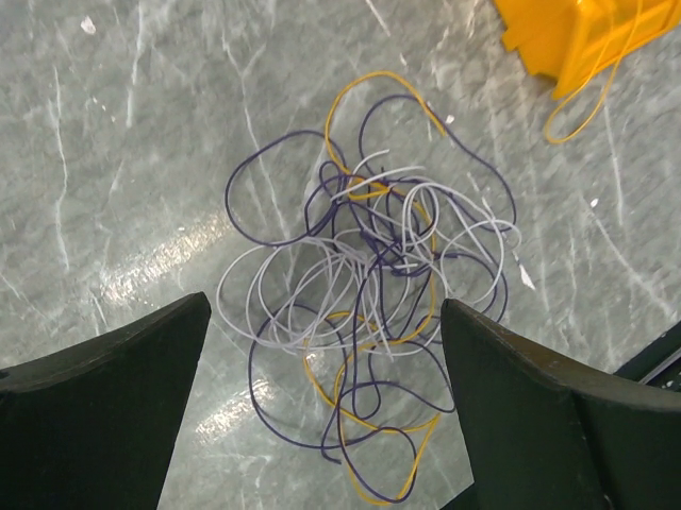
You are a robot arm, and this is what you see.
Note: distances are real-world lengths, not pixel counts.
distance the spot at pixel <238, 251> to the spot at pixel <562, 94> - 0.260 meters.
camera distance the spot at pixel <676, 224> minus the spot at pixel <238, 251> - 0.065 meters.
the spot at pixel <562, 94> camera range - 0.301 meters.
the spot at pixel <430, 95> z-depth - 0.315 meters.
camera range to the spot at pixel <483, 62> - 0.322 meters.
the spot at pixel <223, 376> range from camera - 0.293 meters.
